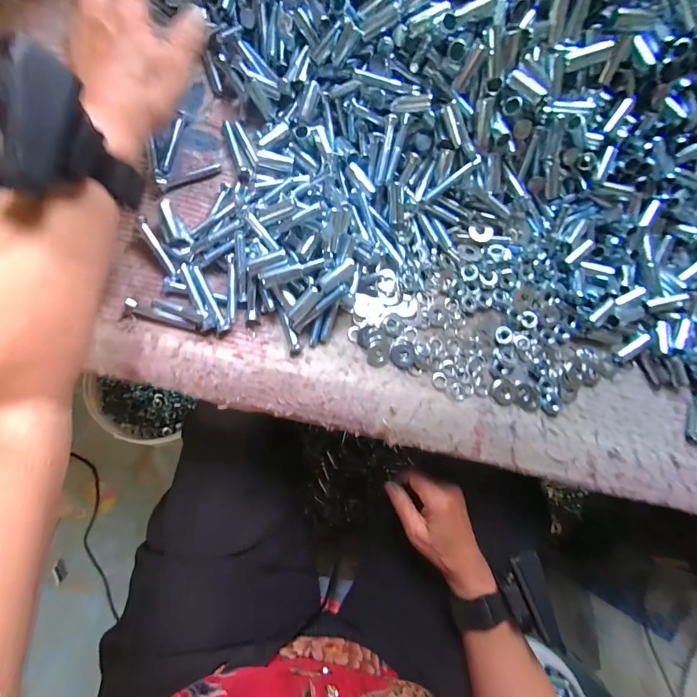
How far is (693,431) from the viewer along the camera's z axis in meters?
0.326

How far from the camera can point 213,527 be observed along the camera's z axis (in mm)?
366

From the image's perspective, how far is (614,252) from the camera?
33.8cm

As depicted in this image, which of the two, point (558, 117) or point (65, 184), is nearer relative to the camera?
point (65, 184)

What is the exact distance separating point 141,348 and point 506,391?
1.064 ft

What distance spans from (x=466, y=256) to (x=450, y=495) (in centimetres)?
23.4

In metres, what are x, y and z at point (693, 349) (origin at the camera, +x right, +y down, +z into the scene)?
(0.332, 0.001, 0.326)

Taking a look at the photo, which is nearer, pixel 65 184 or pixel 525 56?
pixel 65 184

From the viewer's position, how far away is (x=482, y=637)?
1.021 feet

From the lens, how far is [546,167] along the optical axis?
307 mm

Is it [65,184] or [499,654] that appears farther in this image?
[499,654]

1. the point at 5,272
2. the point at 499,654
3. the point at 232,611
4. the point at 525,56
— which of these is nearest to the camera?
the point at 5,272

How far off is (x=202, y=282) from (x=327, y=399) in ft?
0.478

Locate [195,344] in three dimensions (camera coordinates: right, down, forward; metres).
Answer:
(-0.130, -0.003, 0.287)

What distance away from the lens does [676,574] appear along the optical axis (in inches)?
21.24

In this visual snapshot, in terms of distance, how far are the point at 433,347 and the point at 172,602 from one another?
355mm

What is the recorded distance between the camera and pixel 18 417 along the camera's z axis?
0.181m

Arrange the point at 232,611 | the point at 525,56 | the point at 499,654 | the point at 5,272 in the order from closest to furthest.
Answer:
the point at 5,272 → the point at 525,56 → the point at 499,654 → the point at 232,611

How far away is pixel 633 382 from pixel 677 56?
28.4 cm

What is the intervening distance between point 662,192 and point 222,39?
17.55 inches

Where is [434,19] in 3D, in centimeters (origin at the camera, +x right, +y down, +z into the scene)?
(6.7, -25.7, 26.5)

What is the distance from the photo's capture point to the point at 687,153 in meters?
0.336

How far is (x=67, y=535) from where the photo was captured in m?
0.684
